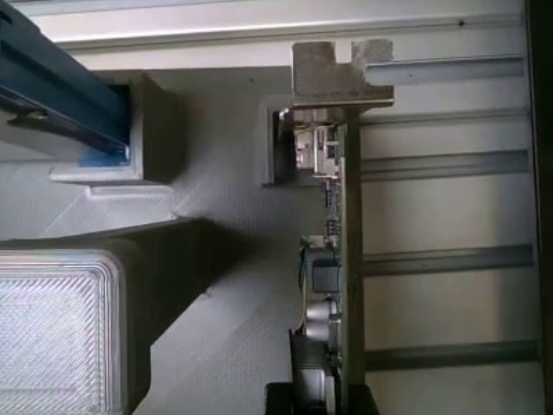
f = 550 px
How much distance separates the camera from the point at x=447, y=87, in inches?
9.0

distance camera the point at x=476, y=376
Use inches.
9.0

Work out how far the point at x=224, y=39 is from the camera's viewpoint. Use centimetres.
22.9

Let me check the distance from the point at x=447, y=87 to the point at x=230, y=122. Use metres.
0.092

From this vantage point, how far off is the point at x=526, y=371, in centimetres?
22.7

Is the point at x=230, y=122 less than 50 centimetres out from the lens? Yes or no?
Yes.

